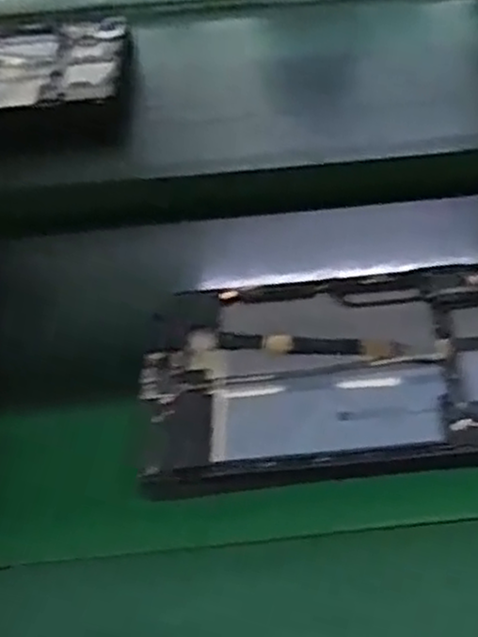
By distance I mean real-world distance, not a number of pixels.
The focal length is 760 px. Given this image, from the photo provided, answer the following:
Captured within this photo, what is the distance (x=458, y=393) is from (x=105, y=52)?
533 mm

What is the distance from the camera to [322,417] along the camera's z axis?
433 millimetres

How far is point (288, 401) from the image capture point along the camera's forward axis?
44.9cm

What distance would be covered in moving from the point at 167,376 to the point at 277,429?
8.2cm

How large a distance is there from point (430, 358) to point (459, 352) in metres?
0.02

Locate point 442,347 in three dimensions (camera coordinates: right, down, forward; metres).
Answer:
(0.126, 0.019, 0.456)

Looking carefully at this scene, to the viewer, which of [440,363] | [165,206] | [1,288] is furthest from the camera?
[165,206]

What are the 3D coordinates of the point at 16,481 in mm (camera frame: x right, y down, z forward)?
(-130, 100, 470)

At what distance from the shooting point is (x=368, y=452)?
0.42 metres

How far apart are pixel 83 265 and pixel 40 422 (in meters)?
0.17

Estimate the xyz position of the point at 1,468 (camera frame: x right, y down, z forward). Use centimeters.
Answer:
(-14.0, 9.3, 47.5)

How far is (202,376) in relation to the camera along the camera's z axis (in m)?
0.47

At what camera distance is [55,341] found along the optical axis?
0.62 m

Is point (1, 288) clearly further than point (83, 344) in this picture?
No

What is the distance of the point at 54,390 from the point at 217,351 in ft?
0.61

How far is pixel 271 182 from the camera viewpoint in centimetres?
74.5

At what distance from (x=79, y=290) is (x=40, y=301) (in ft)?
0.12

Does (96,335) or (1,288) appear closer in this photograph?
(1,288)

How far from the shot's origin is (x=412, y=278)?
1.678 ft

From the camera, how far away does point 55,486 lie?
470mm

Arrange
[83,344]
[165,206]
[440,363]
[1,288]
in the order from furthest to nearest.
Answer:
[165,206] > [83,344] > [1,288] > [440,363]

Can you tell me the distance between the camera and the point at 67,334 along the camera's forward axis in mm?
626

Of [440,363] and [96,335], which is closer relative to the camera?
[440,363]
